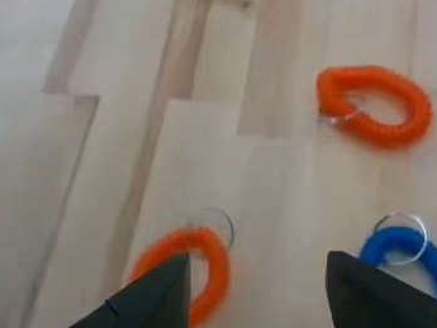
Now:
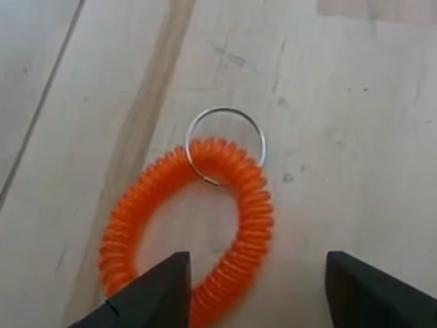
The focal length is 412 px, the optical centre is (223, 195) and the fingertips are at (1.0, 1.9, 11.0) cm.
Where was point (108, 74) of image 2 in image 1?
[109, 176]
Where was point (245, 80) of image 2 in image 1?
[193, 178]
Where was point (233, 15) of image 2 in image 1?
[186, 134]
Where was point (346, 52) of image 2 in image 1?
[255, 159]
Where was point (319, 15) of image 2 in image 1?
[239, 135]
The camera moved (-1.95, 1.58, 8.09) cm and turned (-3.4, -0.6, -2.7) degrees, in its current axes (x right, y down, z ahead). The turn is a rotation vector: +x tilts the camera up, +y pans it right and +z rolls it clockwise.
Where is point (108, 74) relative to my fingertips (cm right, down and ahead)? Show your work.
In image 1: (109, 176)
Lens distortion: small
With the camera's turn undone = (109, 176) rotated by (3.4, 0.6, 2.7) degrees = (115, 146)
Parallax in y = 146 - 74 = 72 px
Pixels from centre = 146 - 195 = -49 px
Depth = (focal length × move down - pixels from centre × move ahead) / parallax = (412 × 1.58 - (-49) × 8.09) / 72 = (650.96 - (-396.41)) / 72 = 1047.37 / 72 = 14.5 cm
Right of the camera = (x - centre x) × depth / focal length = (108 - 223) × 14.5 / 412 = -4.0 cm
Down from the camera = (y - centre y) × depth / focal length = (74 - 195) × 14.5 / 412 = -4.3 cm
Offset = (right, down, depth) - fingertips = (-4.0, -4.3, 14.5) - (1.0, 1.9, 11.0) = (-5.0, -6.2, 3.5) cm
If I closed now, would that point be between the fingertips? no
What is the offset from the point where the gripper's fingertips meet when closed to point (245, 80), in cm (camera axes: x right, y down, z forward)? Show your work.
In image 1: (193, 178)
Lens distortion: small
With the camera's turn undone = (193, 178) rotated by (3.4, 0.6, 2.7) degrees = (199, 152)
Parallax in y = 152 - 80 = 72 px
Pixels from centre = 152 - 195 = -43 px
Depth = (focal length × move down - pixels from centre × move ahead) / parallax = (412 × 1.58 - (-43) × 8.09) / 72 = (650.96 - (-347.87)) / 72 = 998.83 / 72 = 13.9 cm
Right of the camera = (x - centre x) × depth / focal length = (245 - 223) × 13.9 / 412 = 0.7 cm
Down from the camera = (y - centre y) × depth / focal length = (80 - 195) × 13.9 / 412 = -3.9 cm
Offset = (right, down, depth) - fingertips = (0.7, -3.9, 13.9) - (1.0, 1.9, 11.0) = (-0.3, -5.8, 2.9) cm
If I closed now, would that point be between the fingertips? no
